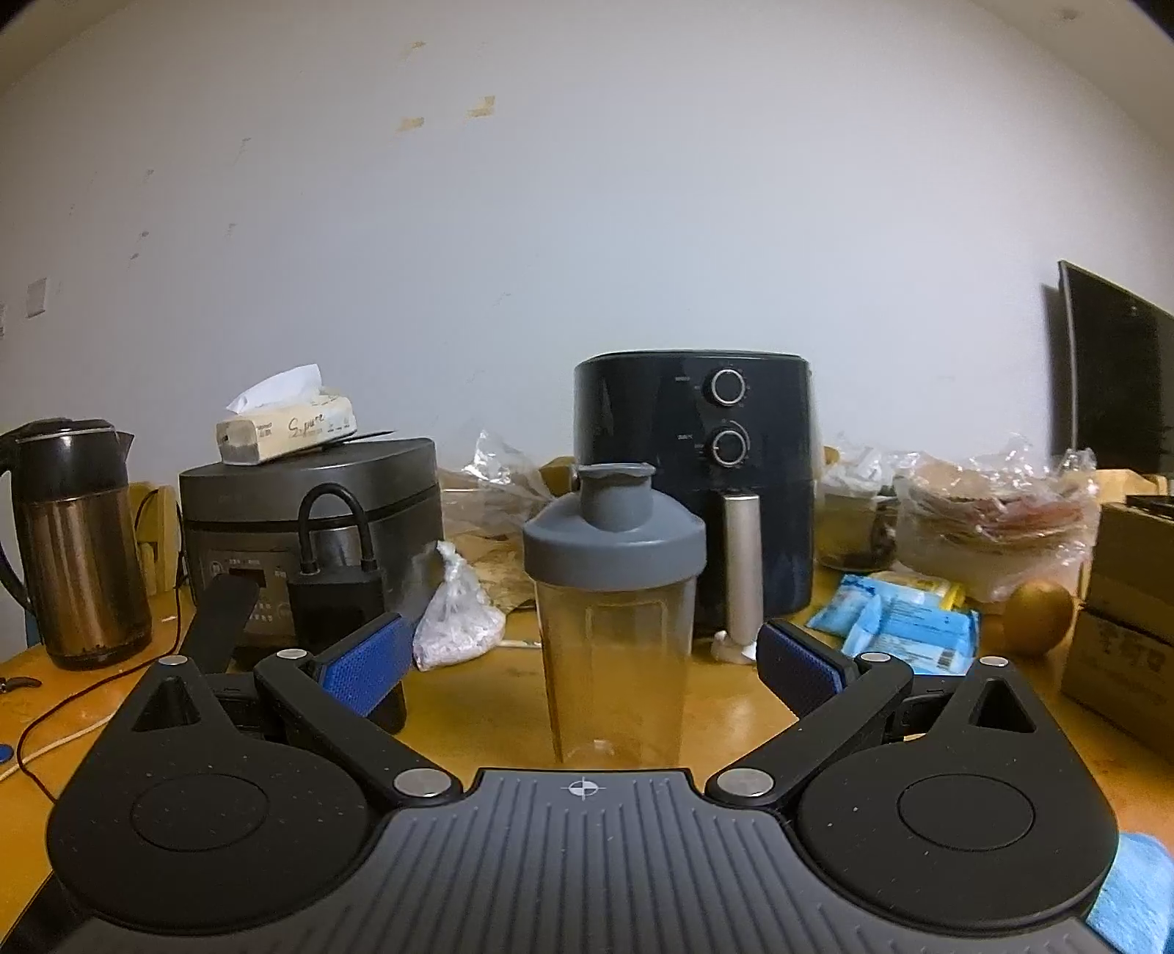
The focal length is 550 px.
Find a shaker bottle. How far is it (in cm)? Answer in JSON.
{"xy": [613, 555], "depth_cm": 23.6}
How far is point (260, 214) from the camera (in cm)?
81.5
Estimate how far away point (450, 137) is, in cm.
82.8
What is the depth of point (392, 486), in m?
0.46
